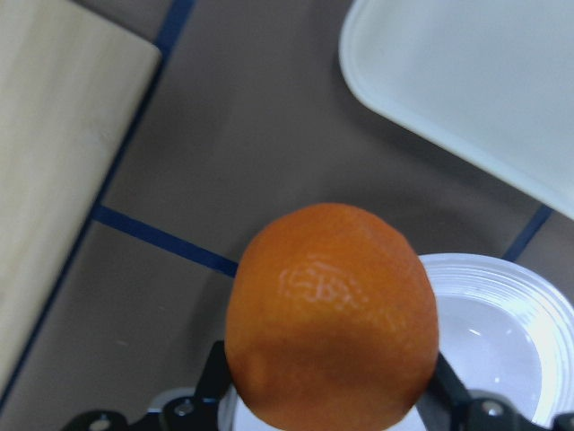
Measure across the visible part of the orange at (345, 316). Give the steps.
Real span ≈ 6.2 cm
Edges: (227, 316), (436, 316)
Span in the image = 436 - 227 = 209 px
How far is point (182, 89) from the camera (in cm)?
20.5
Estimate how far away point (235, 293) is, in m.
0.129
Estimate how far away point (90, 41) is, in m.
0.190
